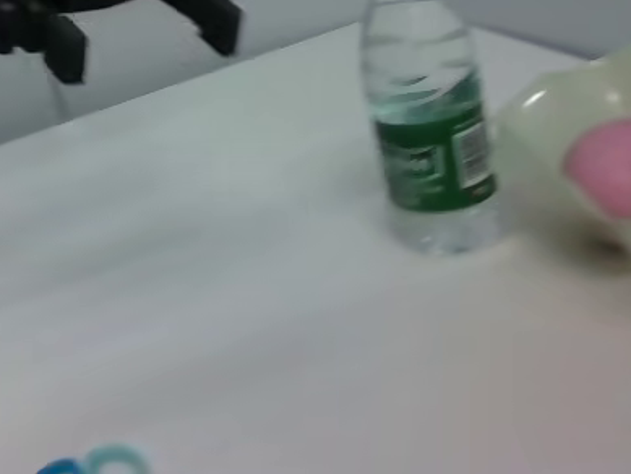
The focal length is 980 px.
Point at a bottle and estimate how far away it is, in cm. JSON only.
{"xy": [420, 67], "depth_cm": 49.8}
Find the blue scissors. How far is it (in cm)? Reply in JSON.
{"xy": [124, 455], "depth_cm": 45.0}
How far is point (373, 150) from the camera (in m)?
0.688
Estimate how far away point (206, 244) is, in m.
0.619
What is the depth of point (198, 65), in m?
0.966
